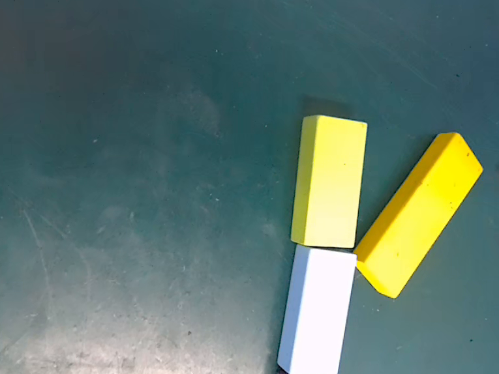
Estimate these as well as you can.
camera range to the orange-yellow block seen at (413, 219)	9 inches
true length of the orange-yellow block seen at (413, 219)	4 inches
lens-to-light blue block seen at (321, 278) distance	8 inches
